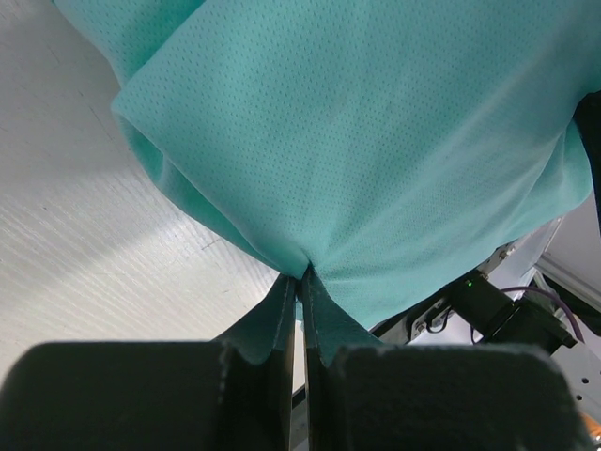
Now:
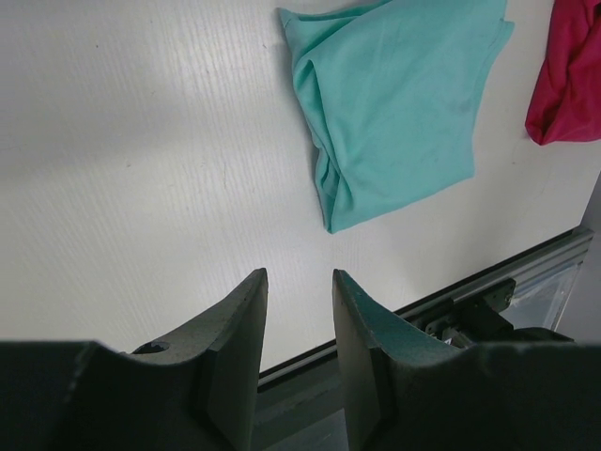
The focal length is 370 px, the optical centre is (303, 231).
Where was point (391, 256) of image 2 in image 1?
hidden
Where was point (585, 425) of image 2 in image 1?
on the gripper
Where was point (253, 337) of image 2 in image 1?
on the gripper
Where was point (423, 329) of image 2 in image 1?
[409, 328]
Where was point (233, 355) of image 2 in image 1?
on the gripper
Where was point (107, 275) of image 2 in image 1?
out of view
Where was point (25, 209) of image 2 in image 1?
out of view
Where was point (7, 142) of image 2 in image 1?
out of view
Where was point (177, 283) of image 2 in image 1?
out of view
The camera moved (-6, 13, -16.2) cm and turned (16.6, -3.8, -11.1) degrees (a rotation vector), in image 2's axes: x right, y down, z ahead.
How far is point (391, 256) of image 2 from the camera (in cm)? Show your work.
Match in image 1: hidden, so can't triangulate
Estimated depth ≈ 46.9 cm
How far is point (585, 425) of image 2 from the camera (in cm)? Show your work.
Match in image 1: it moves with the camera, so can't triangulate
Estimated depth ≈ 2.9 cm
